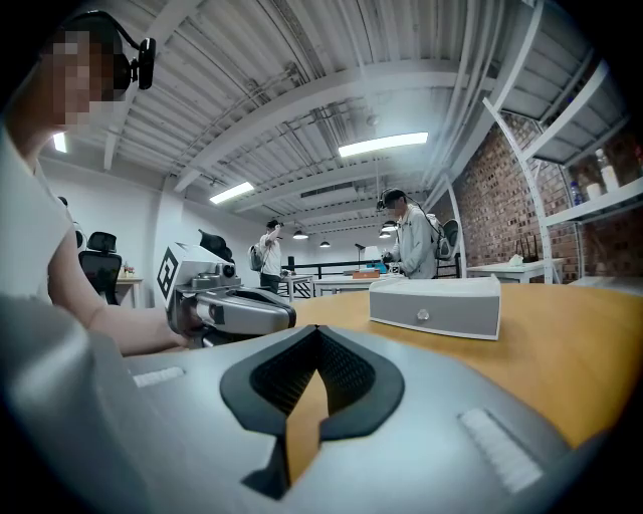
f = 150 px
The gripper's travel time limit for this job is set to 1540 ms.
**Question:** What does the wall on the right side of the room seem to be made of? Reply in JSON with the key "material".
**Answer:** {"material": "brick"}

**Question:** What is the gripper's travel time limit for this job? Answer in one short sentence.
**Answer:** The travel time limit is 1540 ms.

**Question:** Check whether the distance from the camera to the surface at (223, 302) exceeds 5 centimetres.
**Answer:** Yes.

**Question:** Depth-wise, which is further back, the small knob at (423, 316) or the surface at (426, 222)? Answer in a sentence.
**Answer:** The surface at (426, 222) is farther.

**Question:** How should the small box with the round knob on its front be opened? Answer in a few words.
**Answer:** Pull the knob gently outward.

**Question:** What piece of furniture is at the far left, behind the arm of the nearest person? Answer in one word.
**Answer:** Chair

